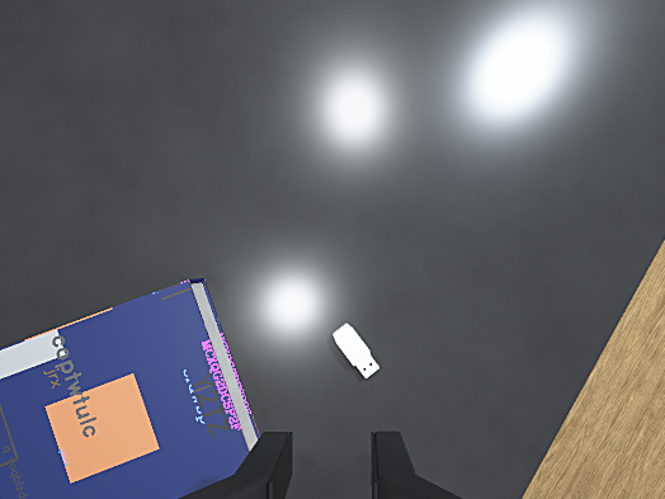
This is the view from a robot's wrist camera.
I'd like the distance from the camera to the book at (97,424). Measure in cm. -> 23.1 cm
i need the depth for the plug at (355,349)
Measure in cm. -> 23.8 cm
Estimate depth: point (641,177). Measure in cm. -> 24.1 cm
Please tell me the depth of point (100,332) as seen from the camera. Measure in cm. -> 23.3 cm
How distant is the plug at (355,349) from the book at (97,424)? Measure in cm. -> 16.6 cm
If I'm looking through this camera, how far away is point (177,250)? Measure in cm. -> 25.7 cm
